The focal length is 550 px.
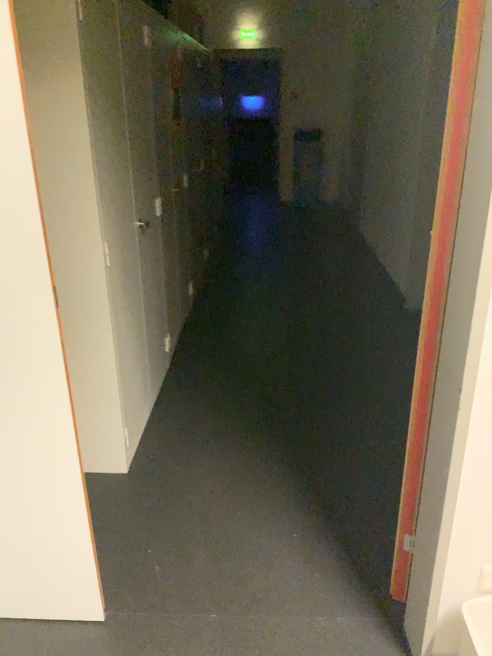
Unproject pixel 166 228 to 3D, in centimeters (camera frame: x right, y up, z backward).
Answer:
(-48, 56, -331)

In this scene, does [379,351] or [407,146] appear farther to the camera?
[407,146]

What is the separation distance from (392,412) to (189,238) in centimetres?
205

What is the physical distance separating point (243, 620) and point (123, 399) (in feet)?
3.33

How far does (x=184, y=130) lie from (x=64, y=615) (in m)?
3.16

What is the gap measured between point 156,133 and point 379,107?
2366 millimetres

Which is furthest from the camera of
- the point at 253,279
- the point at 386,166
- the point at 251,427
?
the point at 253,279

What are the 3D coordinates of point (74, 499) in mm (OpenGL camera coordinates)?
(-467, -489, -1493)

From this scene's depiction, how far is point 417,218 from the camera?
3861 mm

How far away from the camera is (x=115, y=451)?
2322 mm

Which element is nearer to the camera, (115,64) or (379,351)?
(115,64)

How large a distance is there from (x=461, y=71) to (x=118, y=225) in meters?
1.47

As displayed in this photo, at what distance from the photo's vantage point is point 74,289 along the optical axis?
6.64ft

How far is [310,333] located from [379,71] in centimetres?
244

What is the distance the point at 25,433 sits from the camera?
1425 mm

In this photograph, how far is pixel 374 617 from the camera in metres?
1.66

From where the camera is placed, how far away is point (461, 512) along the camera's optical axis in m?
1.31

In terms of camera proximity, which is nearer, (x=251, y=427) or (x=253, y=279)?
(x=251, y=427)

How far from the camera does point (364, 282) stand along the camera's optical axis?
4.65 metres

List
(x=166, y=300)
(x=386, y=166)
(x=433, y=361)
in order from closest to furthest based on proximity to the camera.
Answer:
(x=433, y=361)
(x=166, y=300)
(x=386, y=166)

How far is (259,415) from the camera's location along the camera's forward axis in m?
2.75

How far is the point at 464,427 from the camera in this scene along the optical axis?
1.20 m

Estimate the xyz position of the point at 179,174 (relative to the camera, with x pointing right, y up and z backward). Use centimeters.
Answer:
(-44, 98, -366)
